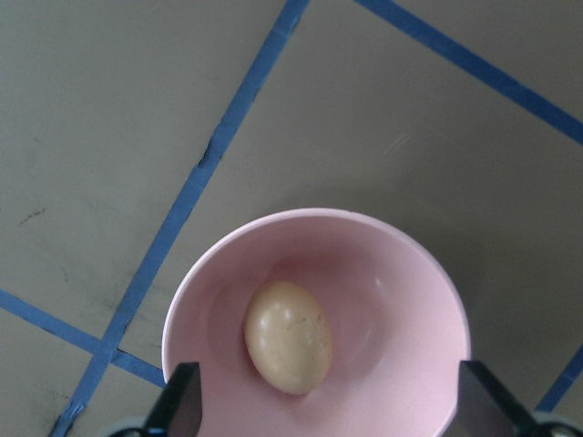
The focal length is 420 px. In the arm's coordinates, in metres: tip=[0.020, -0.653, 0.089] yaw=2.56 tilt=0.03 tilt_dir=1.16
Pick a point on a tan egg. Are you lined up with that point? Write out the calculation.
Tan egg: at (288, 336)
Spot straight below the gripper: (318, 320)
Error right in the image ≈ -0.016 m
Error up in the image ≈ -0.009 m
Image right, in the arm's axes = (cos(yaw), sin(yaw)) = (cos(2.56), sin(2.56)) = (-0.836, 0.549)
Image up, in the arm's axes = (-sin(yaw), cos(yaw)) = (-0.549, -0.836)
Move = error right · image right + error up · image up = -0.016 · (-0.836, 0.549) + (-0.009) · (-0.549, -0.836) = (0.018, -0.001) m
Goal = tip + move = (0.020, -0.653) + (0.018, -0.001) = (0.038, -0.654) m
Length of the move = √(0.018² + (-0.001)²) = 0.018 m
Lined up (within 0.02 m)? 0.018 < 0.02, so yes
